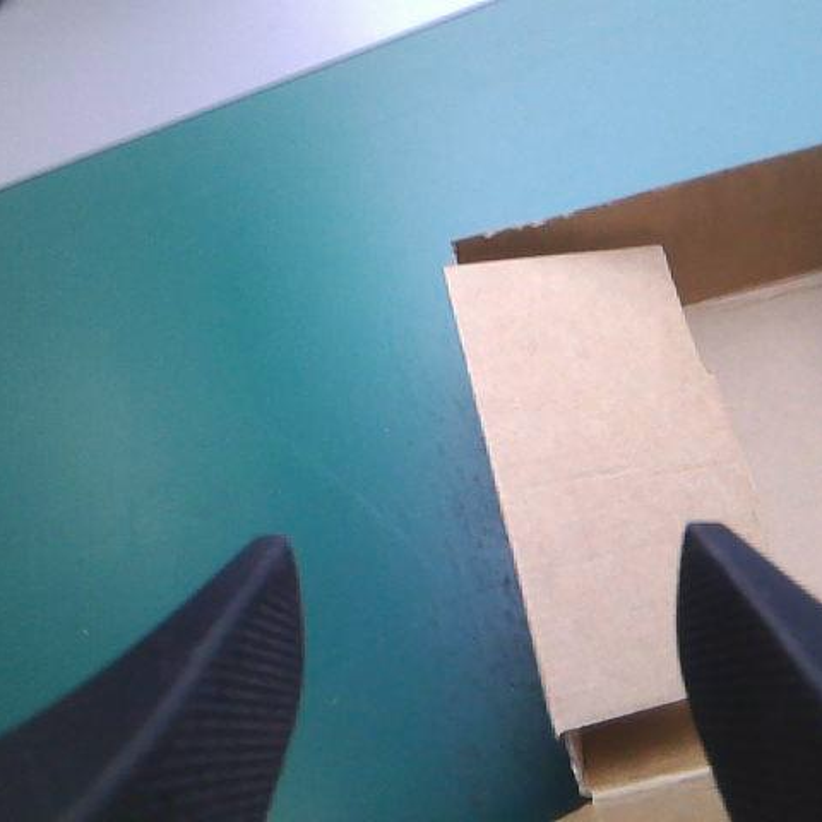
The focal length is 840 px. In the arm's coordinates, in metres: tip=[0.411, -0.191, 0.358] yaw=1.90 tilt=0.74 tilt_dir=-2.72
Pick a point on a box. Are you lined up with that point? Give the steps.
Box: pixel (781, 389)
Where the gripper would land if lowered straight down: (542, 663)
Error right in the image ≈ 0.121 m
Error up in the image ≈ 0.119 m
Image right, in the arm's axes = (cos(yaw), sin(yaw)) = (cos(1.90), sin(1.90)) = (-0.323, 0.946)
Image up, in the arm's axes = (-sin(yaw), cos(yaw)) = (-0.946, -0.323)
Move = error right × image right + error up × image up = 0.121 × (-0.323, 0.946) + 0.119 × (-0.946, -0.323) = (-0.152, 0.076) m
Target = tip + move = (0.411, -0.191) + (-0.152, 0.076) = (0.259, -0.115) m
Length of the move = √((-0.152)² + 0.076²) = 0.170 m
Lined up (within 0.02 m)? 0.170 ≥ 0.02, so no
